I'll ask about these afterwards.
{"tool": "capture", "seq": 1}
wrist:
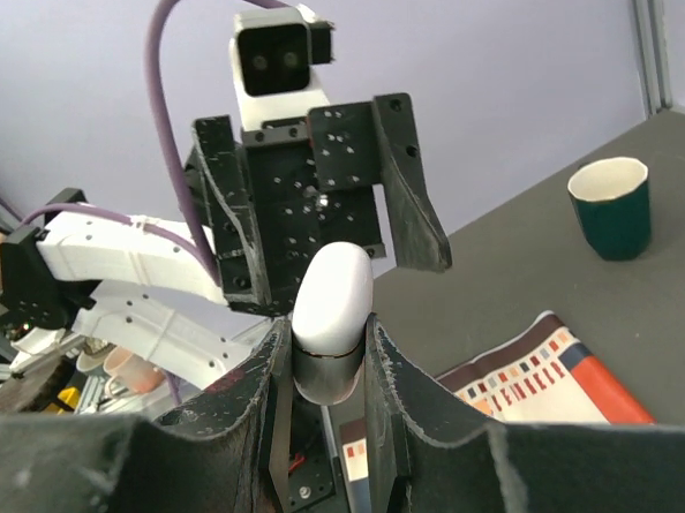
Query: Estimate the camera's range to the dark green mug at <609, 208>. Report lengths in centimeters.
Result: about 52 centimeters
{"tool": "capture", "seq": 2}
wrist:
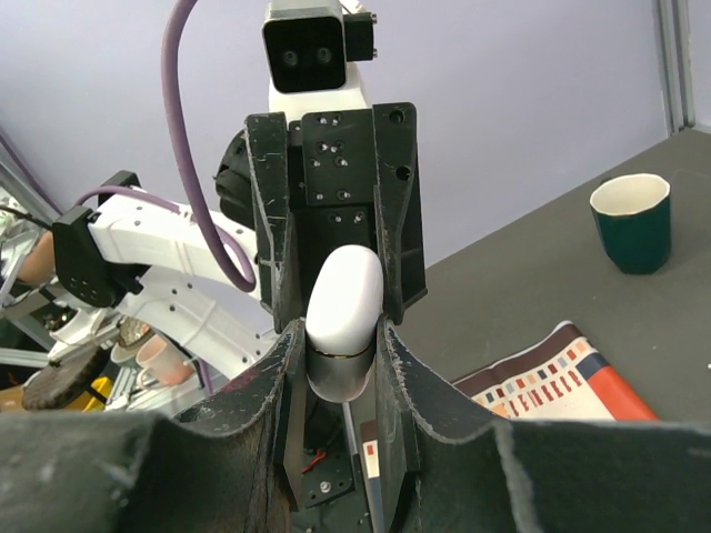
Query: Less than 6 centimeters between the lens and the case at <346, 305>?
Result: nope
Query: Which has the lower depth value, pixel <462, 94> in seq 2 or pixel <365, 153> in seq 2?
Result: pixel <365, 153> in seq 2
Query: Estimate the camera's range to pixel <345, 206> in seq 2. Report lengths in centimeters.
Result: about 24 centimeters
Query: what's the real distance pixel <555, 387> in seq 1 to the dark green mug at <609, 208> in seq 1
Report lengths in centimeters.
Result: about 21 centimeters
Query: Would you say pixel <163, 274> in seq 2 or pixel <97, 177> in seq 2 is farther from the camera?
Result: pixel <97, 177> in seq 2
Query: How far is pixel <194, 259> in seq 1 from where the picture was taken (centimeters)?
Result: about 39 centimeters
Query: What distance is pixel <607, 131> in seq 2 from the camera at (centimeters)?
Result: about 78 centimeters
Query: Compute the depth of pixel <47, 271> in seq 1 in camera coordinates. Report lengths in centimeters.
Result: about 41 centimeters
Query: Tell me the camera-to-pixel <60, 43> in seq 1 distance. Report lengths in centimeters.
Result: about 61 centimeters
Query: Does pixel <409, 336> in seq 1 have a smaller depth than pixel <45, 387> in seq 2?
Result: yep
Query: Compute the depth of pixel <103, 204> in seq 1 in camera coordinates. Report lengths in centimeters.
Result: about 72 centimeters
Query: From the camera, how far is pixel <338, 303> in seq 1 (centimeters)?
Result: about 13 centimeters
